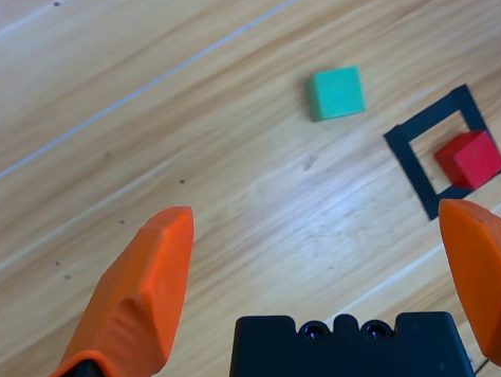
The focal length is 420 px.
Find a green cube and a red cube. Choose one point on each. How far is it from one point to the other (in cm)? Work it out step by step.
Green cube: pixel (333, 91), depth ≈ 36.0 cm
Red cube: pixel (469, 158), depth ≈ 38.5 cm
Gap across the image ≈ 14.0 cm
Depth gap = 38.5 - 36.0 = 2.5 cm
Straight-line distance = √(gap across the image² + depth gap²) = √(14.0² + 2.5²) = 14.2 cm
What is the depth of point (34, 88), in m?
0.362
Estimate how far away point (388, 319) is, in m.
0.435
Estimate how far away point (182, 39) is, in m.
0.375
